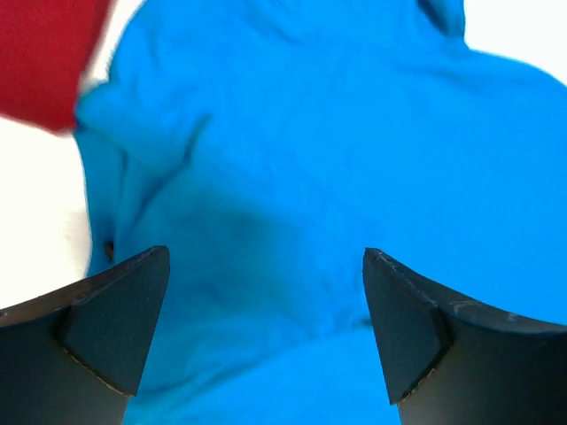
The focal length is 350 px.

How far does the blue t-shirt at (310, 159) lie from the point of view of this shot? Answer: roughly 24.3 cm
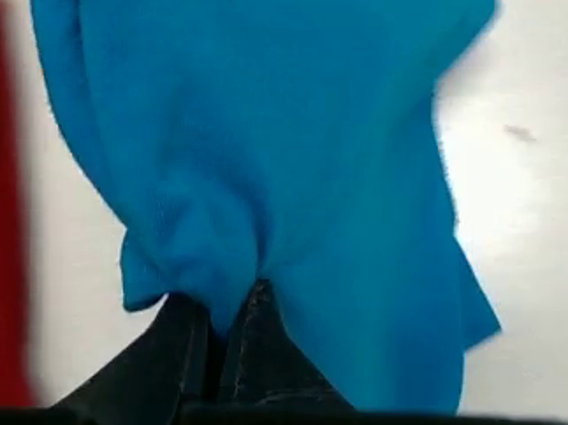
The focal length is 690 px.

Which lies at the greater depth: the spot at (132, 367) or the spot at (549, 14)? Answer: the spot at (549, 14)
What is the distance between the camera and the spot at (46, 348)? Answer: roughly 33.4 cm
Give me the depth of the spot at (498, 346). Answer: roughly 32.1 cm
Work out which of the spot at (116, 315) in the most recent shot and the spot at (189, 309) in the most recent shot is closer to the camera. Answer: the spot at (189, 309) in the most recent shot
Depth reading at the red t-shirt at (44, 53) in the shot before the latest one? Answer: roughly 16.8 cm
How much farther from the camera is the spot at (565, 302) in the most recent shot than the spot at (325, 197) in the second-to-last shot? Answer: 6.8 cm
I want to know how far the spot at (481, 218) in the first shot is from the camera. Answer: roughly 29.5 cm
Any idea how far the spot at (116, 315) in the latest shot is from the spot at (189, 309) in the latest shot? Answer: roughly 22.7 cm
